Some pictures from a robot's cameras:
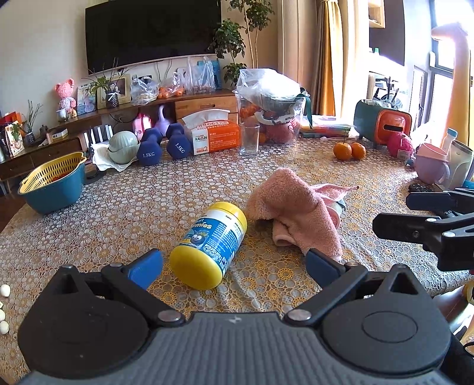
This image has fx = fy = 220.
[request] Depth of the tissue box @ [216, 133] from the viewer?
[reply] approx. 56 centimeters
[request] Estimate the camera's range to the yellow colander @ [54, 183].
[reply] approx. 33 centimeters
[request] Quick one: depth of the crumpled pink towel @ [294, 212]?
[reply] approx. 29 centimeters
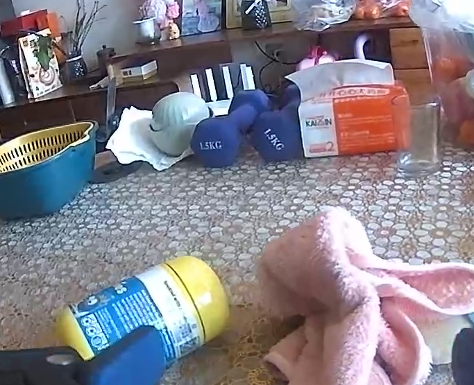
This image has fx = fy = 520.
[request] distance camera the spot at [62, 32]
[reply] approx. 254 centimeters
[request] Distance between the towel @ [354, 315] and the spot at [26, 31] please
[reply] approx. 266 centimeters
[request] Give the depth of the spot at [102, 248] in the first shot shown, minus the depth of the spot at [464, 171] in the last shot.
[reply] -22 centimeters
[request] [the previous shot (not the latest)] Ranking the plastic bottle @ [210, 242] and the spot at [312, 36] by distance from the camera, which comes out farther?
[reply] the spot at [312, 36]
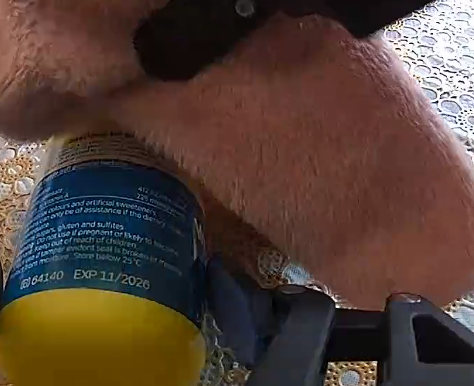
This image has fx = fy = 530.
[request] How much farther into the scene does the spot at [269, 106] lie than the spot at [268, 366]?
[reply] approx. 6 centimeters
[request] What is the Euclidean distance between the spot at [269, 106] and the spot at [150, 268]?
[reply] approx. 5 centimeters
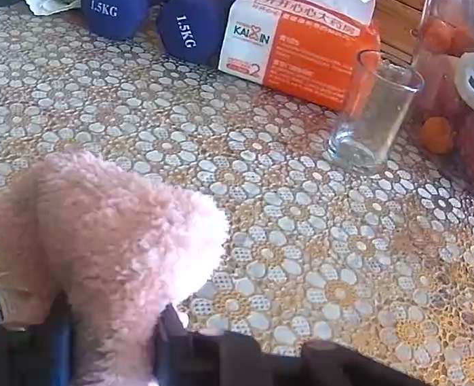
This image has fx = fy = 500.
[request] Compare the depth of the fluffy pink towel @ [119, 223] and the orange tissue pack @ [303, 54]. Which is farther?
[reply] the orange tissue pack
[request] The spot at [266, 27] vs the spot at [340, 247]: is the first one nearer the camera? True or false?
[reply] false
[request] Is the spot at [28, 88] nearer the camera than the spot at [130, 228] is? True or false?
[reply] false
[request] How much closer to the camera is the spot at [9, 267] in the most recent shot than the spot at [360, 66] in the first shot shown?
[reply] 123 centimeters
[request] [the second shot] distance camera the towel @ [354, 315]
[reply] approx. 26 centimeters
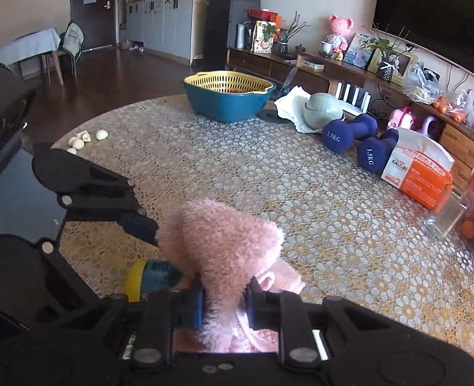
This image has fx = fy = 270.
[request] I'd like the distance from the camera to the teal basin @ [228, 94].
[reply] approx. 48 centimeters
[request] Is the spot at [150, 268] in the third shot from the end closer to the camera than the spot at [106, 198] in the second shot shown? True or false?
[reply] true
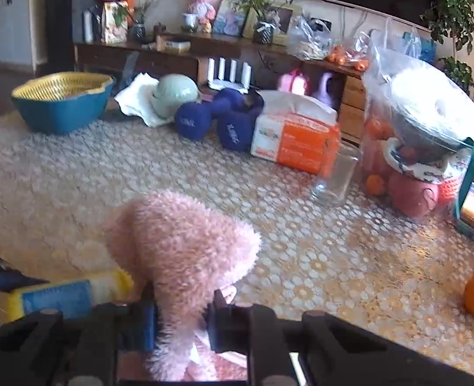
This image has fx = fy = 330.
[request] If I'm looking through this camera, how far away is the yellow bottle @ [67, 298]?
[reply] approx. 18 centimeters
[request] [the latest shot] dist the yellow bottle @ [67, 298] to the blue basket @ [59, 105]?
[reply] approx. 40 centimeters
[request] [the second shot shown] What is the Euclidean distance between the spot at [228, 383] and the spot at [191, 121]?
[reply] approx. 44 centimeters
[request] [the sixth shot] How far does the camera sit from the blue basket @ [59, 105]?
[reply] approx. 47 centimeters
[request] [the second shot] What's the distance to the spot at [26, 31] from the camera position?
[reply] approx. 247 centimeters
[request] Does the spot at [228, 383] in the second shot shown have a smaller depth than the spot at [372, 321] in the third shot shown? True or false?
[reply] false
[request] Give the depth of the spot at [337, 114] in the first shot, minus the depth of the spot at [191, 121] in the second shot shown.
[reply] 83 centimeters
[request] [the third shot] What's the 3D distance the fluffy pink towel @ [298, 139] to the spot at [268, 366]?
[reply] approx. 8 centimeters
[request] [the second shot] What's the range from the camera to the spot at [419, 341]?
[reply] approx. 26 centimeters
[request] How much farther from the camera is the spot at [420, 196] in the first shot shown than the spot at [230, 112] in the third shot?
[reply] 3 centimeters
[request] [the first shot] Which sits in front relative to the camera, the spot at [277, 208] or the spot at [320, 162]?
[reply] the spot at [277, 208]
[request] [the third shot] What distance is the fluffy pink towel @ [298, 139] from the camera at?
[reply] approx. 14 centimeters
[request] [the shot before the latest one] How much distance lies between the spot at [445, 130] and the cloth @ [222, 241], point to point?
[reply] approx. 165 centimeters
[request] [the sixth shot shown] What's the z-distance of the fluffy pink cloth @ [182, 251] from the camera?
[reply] approx. 12 centimeters
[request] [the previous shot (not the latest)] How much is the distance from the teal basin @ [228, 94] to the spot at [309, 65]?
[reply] approx. 165 centimeters
